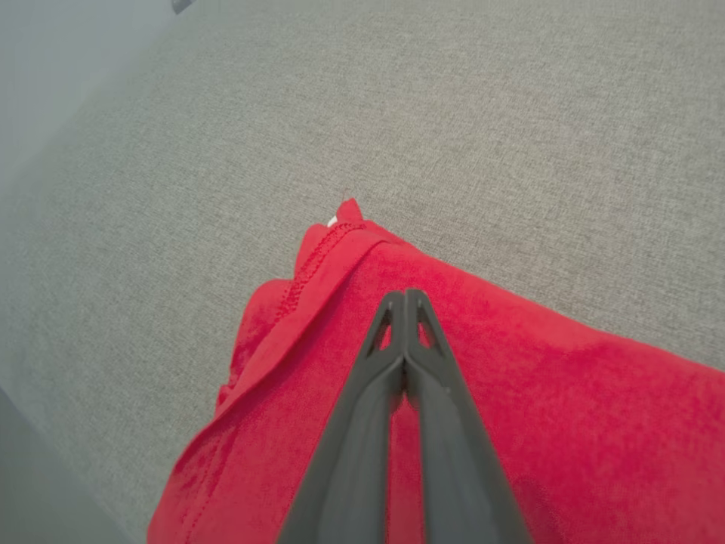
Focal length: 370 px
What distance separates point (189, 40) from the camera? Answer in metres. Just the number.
0.375
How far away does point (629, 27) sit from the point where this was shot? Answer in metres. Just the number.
0.213
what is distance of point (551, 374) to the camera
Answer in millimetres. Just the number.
115
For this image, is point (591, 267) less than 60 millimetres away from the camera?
no
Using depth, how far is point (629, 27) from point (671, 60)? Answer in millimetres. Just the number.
41
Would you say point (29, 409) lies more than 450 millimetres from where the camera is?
no
